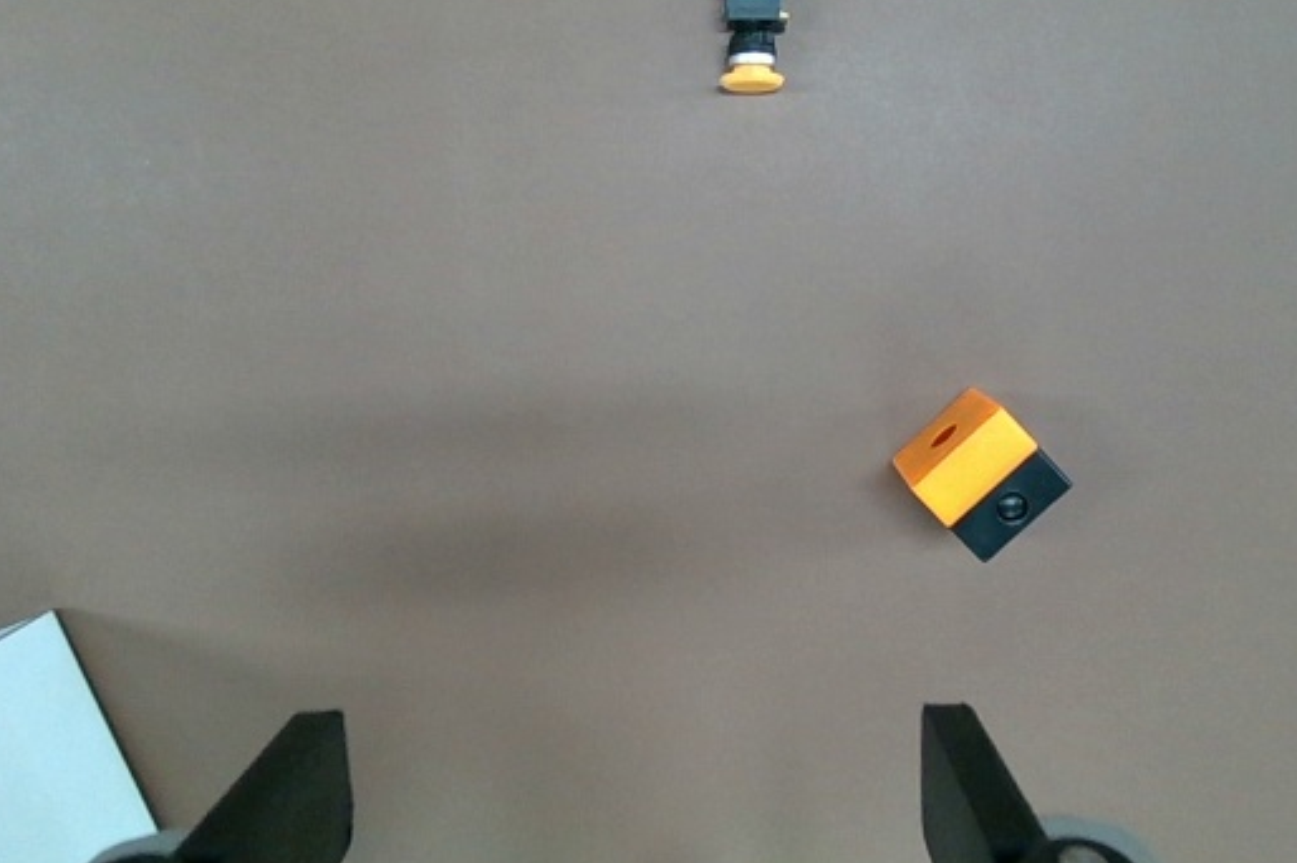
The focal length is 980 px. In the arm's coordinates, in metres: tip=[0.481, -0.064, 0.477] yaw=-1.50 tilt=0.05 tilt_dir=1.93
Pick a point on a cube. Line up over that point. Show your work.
Cube: pixel (982, 478)
Spot straight below the gripper: (713, 364)
Offset right in the image ≈ 0.159 m
Offset up in the image ≈ -0.059 m
Image right, in the arm's axes = (cos(yaw), sin(yaw)) = (cos(-1.50), sin(-1.50)) = (0.071, -0.997)
Image up, in the arm's axes = (-sin(yaw), cos(yaw)) = (0.997, 0.071)
Move = offset right · image right + offset up · image up = 0.159 · (0.071, -0.997) + (-0.059) · (0.997, 0.071) = (-0.048, -0.163) m
Target = tip + move = (0.481, -0.064) + (-0.048, -0.163) = (0.433, -0.227) m
Length of the move = √((-0.048)² + (-0.163)²) = 0.170 m
Lined up before moving (within 0.02 m)? 0.170 ≥ 0.02, so no
